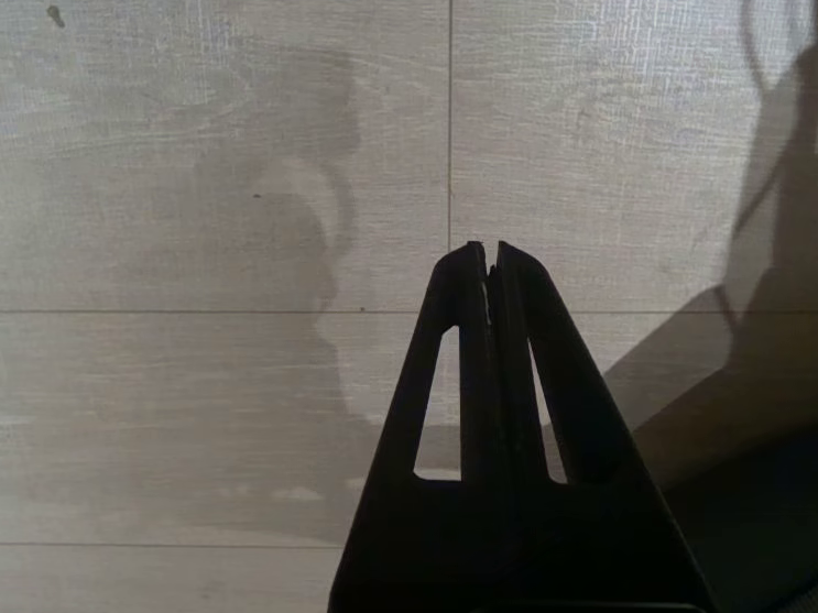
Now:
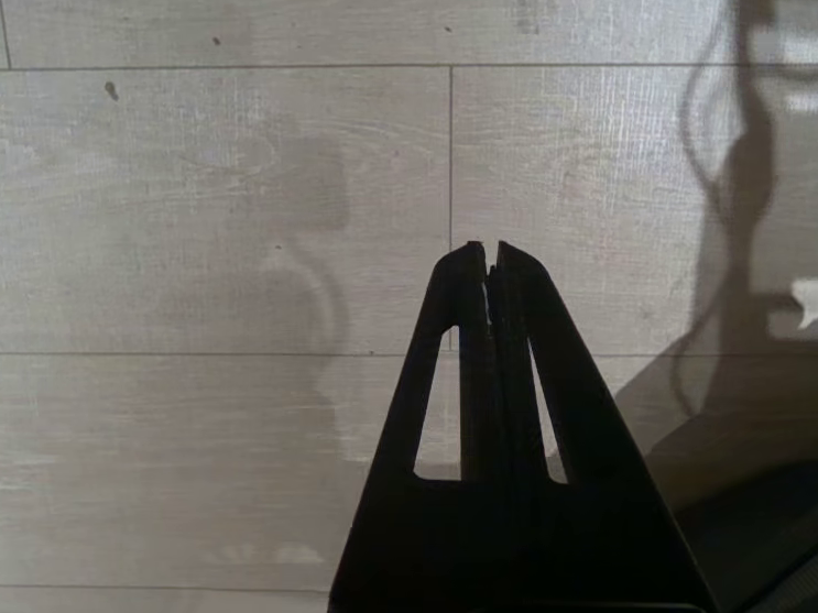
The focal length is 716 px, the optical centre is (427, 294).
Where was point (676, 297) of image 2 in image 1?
[699, 250]
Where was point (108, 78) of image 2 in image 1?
[50, 1]
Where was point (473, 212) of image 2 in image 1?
[475, 157]
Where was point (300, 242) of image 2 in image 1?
[281, 190]
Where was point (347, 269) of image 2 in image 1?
[334, 219]
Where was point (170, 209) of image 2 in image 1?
[133, 154]
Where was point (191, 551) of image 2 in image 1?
[178, 511]
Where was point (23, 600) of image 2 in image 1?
[9, 557]
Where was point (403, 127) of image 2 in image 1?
[396, 58]
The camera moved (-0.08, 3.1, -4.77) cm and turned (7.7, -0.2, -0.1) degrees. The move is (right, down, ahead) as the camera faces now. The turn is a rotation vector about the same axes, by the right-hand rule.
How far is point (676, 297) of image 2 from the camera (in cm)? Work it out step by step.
Match in image 1: (699, 250)
Lens distortion: small
Corrected for the turn = (699, 250) rotated by (-7.7, 0.2, 0.1) degrees = (702, 347)
Shift in y = 347 - 297 = 50 px
Pixels from centre = 347 - 294 = 53 px
Depth = (focal length · move down - pixels from centre · move ahead) / shift = (716 · 3.1 - 53 · (-4.77)) / 50 = (2219.6 - (-252.81)) / 50 = 2472.41 / 50 = 49.4 cm
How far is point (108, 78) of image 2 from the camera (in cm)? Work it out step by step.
Match in image 1: (50, 1)
Lens distortion: small
Corrected for the turn = (50, 1) rotated by (-7.7, 0.2, 0.1) degrees = (70, 108)
Shift in x = 70 - 108 = -38 px
Pixels from centre = 70 - 427 = -357 px
Depth = (focal length · move right - pixels from centre · move ahead) / shift = (716 · (-0.08) - (-357) · (-4.77)) / (-38) = (-57.28 - 1702.89) / (-38) = -1760.17 / (-38) = 46.3 cm
